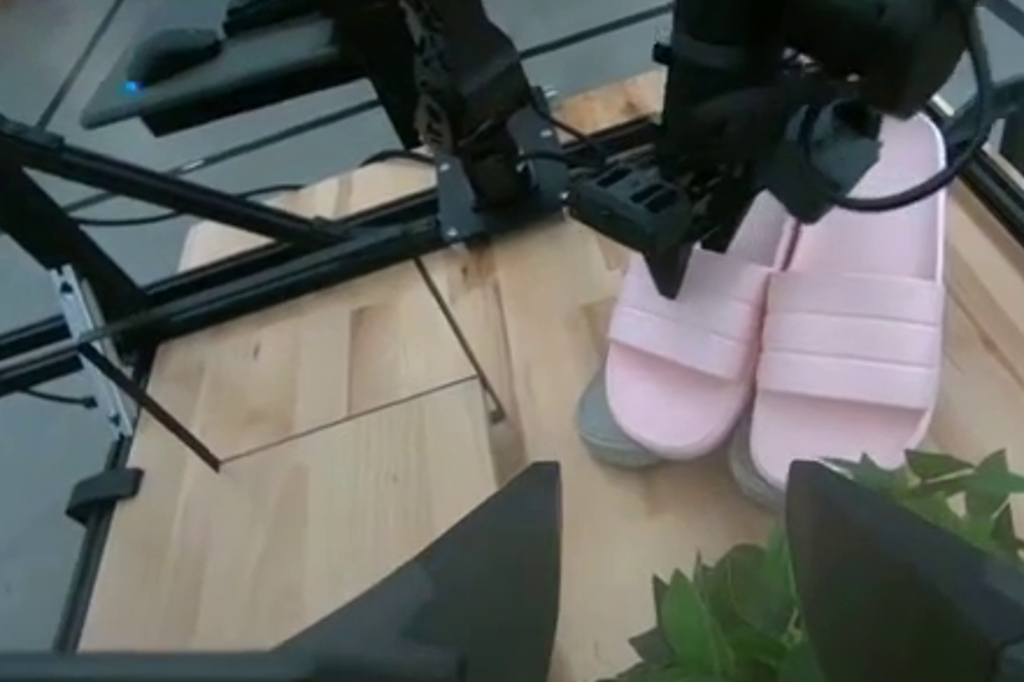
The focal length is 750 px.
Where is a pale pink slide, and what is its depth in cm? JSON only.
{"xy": [683, 341], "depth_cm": 45.4}
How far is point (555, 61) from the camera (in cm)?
271.3
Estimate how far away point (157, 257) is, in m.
0.823
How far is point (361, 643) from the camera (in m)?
0.057
